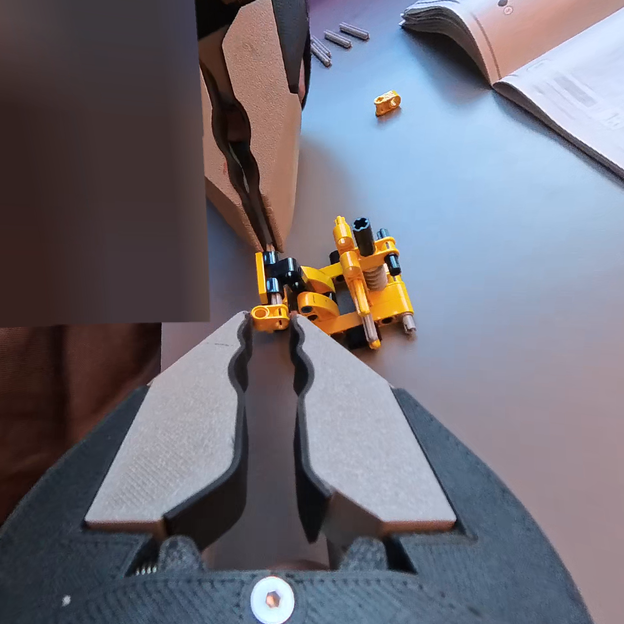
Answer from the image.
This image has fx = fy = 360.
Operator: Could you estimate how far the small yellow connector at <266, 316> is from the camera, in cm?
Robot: Approximately 14.7 cm.
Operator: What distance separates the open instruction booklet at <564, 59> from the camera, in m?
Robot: Approximately 0.220 m.
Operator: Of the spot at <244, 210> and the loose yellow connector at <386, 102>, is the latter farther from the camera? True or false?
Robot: True.
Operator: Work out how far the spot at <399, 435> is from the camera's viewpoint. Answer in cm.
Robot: Approximately 8.1 cm.
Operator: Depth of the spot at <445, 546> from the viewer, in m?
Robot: Approximately 0.059 m.
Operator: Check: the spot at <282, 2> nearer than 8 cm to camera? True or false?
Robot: False.
